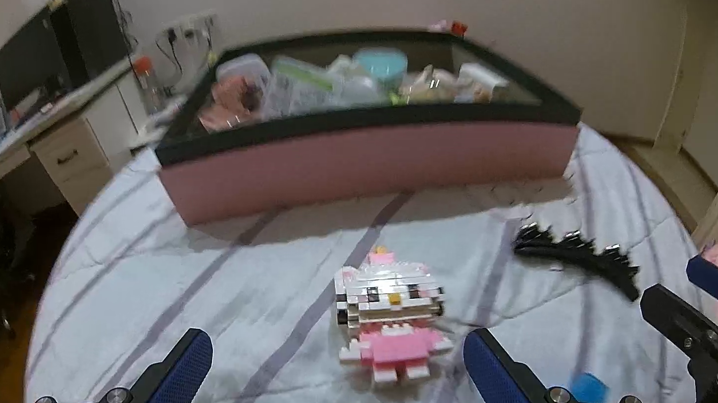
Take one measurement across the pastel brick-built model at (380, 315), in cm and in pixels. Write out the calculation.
True size ≈ 4.1 cm
Opposite edges: (337, 322), (443, 307)
Apparent size = √((443 - 337)² + (322 - 307)²) = 107 px
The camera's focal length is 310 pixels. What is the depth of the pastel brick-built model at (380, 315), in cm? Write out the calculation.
Depth = focal length × true size / apparent size = 310 × 4.1 / 107 = 11.9 cm
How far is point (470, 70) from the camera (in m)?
0.225
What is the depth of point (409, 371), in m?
0.099
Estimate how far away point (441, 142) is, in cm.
15.6
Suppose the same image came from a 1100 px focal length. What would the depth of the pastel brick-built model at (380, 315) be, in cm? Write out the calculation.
Depth = focal length × true size / apparent size = 1100 × 4.1 / 107 = 42.1 cm
